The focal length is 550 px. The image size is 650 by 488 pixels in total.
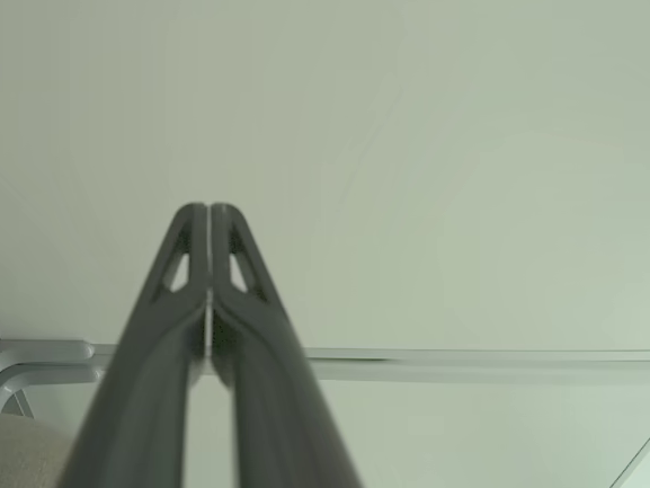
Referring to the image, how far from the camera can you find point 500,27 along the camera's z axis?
574 millimetres

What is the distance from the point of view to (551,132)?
0.663 meters

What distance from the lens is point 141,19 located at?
0.524 m

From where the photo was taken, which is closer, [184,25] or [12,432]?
[184,25]

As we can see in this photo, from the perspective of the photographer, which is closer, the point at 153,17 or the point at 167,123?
the point at 153,17

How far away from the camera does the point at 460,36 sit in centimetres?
57.6

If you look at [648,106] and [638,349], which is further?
[638,349]

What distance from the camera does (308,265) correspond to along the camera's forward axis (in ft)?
2.564

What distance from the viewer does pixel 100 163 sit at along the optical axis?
634mm

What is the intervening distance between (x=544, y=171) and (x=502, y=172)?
4.5 centimetres

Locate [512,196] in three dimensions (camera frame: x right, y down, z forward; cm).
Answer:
(21.7, -5.9, 72.1)

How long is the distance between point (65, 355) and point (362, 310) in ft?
1.589

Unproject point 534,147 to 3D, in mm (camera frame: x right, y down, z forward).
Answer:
(229, -111, 675)

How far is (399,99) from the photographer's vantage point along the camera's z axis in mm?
620

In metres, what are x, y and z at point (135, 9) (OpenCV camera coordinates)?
(-0.187, -0.239, 0.516)

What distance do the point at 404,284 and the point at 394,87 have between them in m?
0.309

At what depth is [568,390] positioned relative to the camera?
3.205 feet

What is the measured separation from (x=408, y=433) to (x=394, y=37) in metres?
0.714

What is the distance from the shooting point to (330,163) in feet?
2.197

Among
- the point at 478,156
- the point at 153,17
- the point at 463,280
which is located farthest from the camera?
the point at 463,280

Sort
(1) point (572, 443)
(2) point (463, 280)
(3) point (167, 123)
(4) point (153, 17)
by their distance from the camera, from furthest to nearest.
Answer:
(1) point (572, 443), (2) point (463, 280), (3) point (167, 123), (4) point (153, 17)

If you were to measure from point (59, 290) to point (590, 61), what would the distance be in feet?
2.373

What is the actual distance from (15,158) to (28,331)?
0.345 metres
